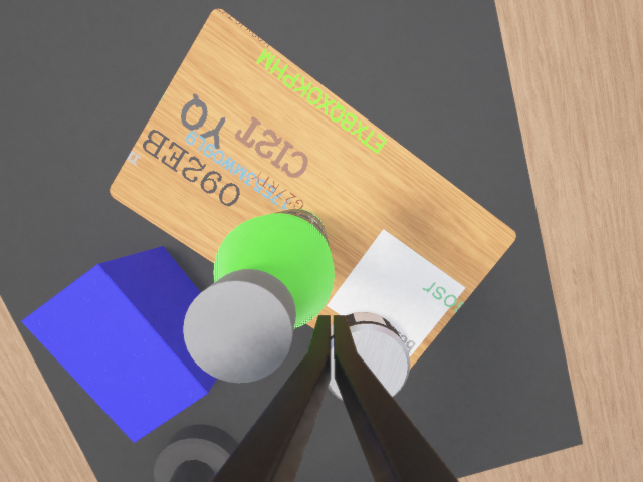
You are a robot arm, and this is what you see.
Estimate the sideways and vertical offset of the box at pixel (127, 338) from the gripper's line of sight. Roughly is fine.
left by 6 inches; down by 2 inches
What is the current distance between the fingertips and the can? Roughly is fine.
7 inches
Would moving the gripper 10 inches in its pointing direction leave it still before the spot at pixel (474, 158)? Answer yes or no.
no
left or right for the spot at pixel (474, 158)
right
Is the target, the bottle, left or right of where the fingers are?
left
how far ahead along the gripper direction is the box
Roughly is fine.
3 inches
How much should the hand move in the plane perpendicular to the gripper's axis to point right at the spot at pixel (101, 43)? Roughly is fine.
left by 8 inches; up by 7 inches
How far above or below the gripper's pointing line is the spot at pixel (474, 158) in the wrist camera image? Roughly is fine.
up by 3 inches
